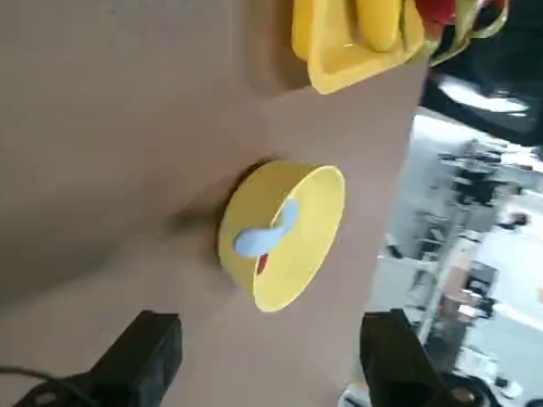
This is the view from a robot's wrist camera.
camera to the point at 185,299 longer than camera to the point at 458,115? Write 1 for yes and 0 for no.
0

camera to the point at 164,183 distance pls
around 244 millimeters

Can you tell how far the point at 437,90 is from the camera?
around 1026 millimeters

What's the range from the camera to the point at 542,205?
around 5737 millimeters

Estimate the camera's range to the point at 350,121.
around 432 millimeters

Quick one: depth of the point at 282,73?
around 300 millimeters

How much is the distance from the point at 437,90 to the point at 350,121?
around 712 millimeters

